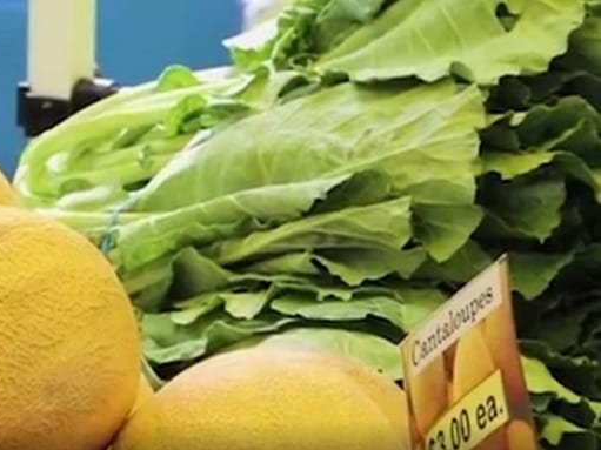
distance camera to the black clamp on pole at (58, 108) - 1.334 m
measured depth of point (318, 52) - 1.020 m
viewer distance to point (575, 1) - 0.946 m
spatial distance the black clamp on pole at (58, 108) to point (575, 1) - 0.468 m
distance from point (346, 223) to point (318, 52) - 0.152 m
